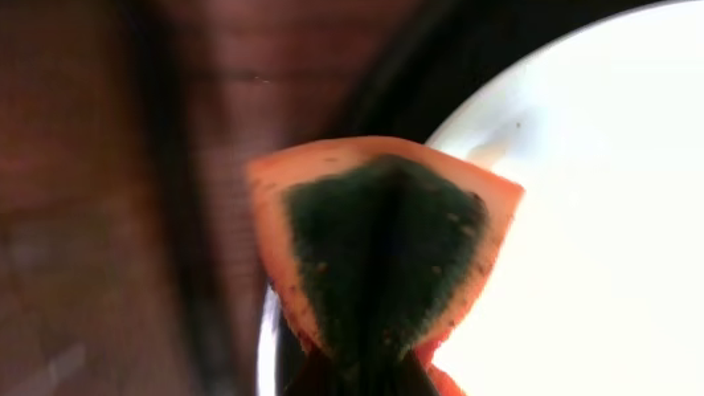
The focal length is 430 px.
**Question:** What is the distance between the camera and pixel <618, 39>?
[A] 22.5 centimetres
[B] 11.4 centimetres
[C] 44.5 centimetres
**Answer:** [B] 11.4 centimetres

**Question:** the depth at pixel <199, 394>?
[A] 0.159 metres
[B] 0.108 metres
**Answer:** [A] 0.159 metres

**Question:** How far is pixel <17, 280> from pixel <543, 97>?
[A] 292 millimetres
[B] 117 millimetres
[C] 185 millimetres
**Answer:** [C] 185 millimetres

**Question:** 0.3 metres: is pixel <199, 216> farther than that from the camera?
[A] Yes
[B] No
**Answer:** [B] No

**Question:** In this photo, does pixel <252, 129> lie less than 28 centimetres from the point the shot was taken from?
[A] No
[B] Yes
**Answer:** [B] Yes

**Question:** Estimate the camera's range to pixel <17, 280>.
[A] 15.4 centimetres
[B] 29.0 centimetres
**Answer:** [A] 15.4 centimetres

